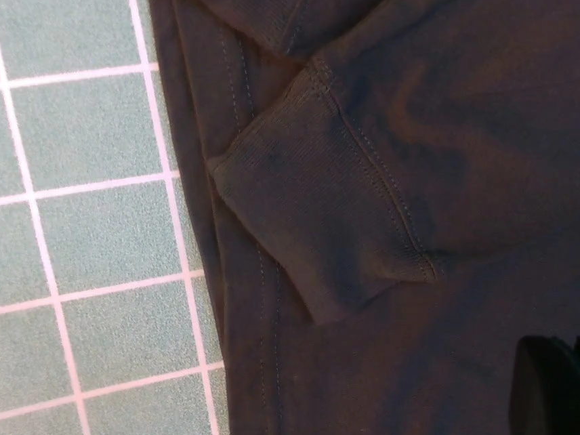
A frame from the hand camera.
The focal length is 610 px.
Prompt: Looking at this photo, what's the depth of the point at (x=511, y=167)?
Response: Looks like 25.1 cm.

Prompt: Looking at this photo, what's the depth of the point at (x=179, y=135)?
Response: Looks like 23.0 cm.

Prompt: Looking at this photo, what's the depth of the point at (x=16, y=137)?
Response: Looks like 22.4 cm.

Prompt: Looking at this photo, what's the depth of the point at (x=116, y=198)?
Response: Looks like 23.3 cm.

Prompt: Looking at this photo, what's the depth of the point at (x=226, y=325)?
Response: Looks like 24.3 cm.

Prompt: Looking at this photo, what's the depth of the point at (x=1, y=71)?
Response: Looks like 22.0 cm.

